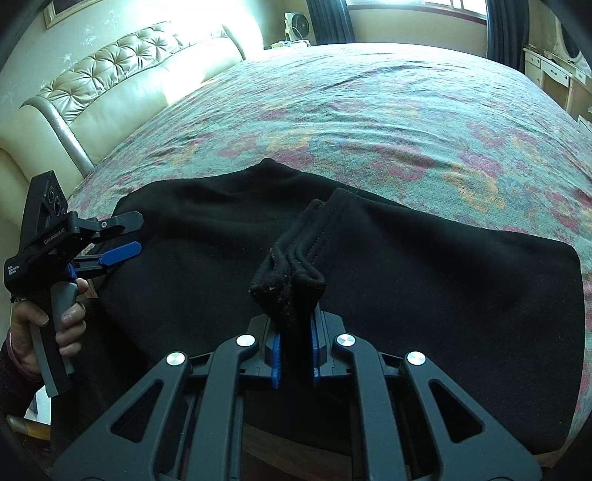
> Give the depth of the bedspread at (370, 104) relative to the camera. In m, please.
Close to 0.352 m.
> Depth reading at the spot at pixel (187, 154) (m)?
0.396 m, roughly.
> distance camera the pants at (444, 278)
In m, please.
The camera is 0.131 m from the pants at (444, 278).
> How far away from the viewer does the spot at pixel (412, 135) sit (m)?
The camera is 0.264 m from the spot at pixel (412, 135).
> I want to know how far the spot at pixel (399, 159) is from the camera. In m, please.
About 0.238 m from the camera.
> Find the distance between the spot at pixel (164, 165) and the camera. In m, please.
It's 0.402 m away.
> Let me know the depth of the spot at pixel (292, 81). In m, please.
0.542 m.
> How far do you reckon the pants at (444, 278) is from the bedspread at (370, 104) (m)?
Approximately 0.355 m.
